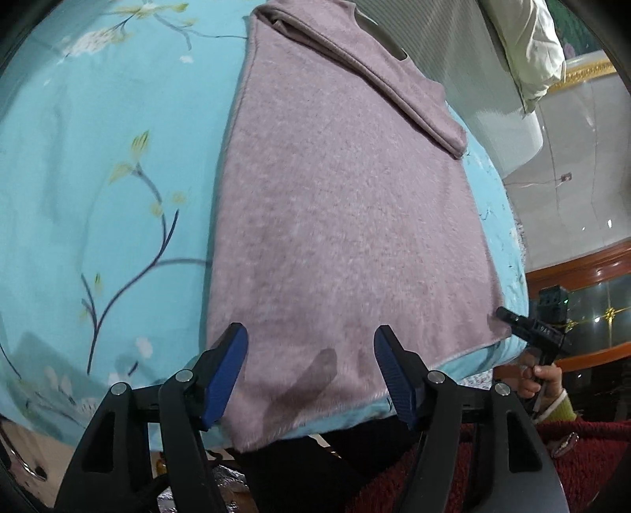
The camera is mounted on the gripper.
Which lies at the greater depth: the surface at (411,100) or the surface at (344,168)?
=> From the camera's viewpoint, the farther of the surface at (411,100) and the surface at (344,168) is the surface at (411,100).
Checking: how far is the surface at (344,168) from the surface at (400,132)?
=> As the crow flies, the surface at (344,168) to the surface at (400,132) is 15 centimetres.
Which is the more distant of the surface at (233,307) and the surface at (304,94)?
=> Of the two, the surface at (233,307) and the surface at (304,94), the farther is the surface at (304,94).
